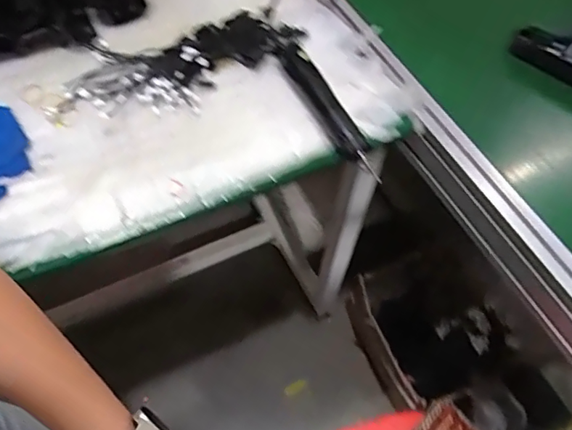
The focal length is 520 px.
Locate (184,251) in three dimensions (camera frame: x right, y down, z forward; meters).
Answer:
(-0.270, 0.098, 1.383)

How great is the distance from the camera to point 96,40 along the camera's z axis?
73.2 centimetres

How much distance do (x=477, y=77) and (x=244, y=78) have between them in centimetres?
42.9

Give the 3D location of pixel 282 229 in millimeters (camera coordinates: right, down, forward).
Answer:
(-11, 42, 1440)

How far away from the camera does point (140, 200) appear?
0.608m

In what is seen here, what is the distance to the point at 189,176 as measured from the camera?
634 mm

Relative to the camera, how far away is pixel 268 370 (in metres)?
1.360

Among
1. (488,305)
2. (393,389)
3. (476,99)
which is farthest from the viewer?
(393,389)

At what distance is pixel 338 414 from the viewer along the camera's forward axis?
126.5 cm

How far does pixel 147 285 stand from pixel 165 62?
788 mm

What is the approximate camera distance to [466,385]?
1.133m

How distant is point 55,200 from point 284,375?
0.901 metres

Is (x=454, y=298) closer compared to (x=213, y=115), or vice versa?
(x=213, y=115)

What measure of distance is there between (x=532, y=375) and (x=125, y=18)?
107.4cm

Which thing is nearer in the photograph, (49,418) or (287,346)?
(49,418)

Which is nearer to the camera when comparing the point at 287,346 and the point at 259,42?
the point at 259,42

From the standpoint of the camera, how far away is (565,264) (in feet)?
2.003

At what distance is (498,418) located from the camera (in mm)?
1049

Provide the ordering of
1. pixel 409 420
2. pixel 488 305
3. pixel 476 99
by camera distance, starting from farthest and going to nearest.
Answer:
pixel 488 305 → pixel 476 99 → pixel 409 420

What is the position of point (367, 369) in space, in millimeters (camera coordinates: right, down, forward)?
(211, 399, 1326)

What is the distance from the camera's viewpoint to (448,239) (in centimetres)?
127.9

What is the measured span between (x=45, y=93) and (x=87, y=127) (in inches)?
2.90

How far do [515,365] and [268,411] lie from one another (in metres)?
0.612
